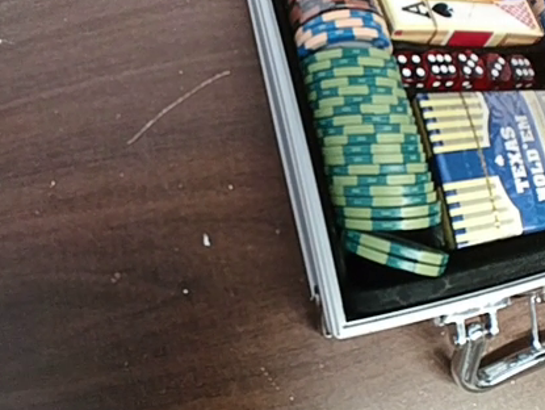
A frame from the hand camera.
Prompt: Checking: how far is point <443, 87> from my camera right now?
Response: 18.8 cm

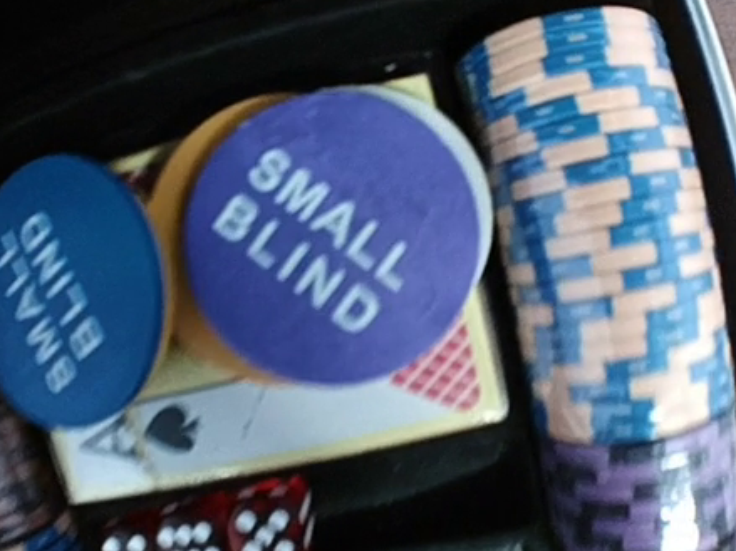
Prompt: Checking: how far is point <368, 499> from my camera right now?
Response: 11.9 cm

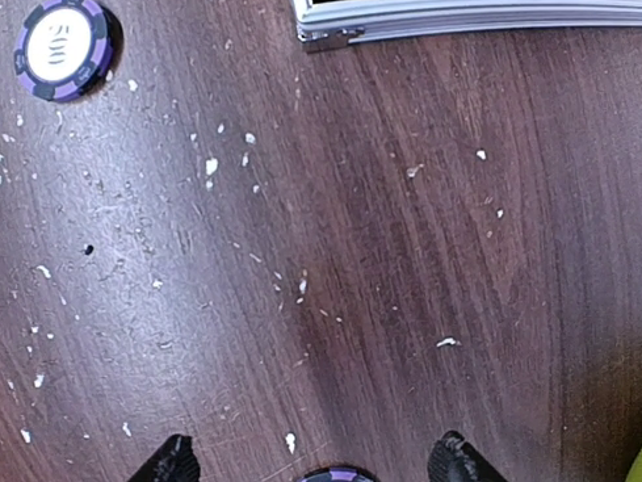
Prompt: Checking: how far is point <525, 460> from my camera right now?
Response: 16.4 cm

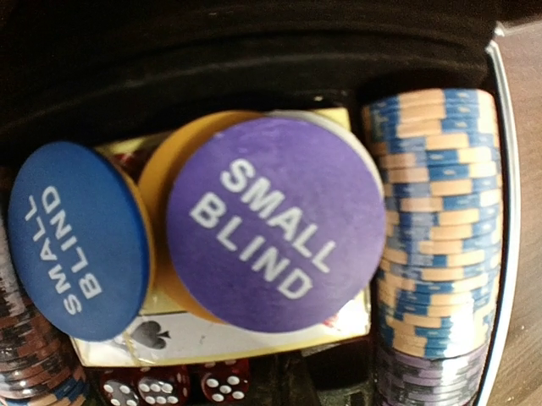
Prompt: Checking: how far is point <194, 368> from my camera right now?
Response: 8.1 cm

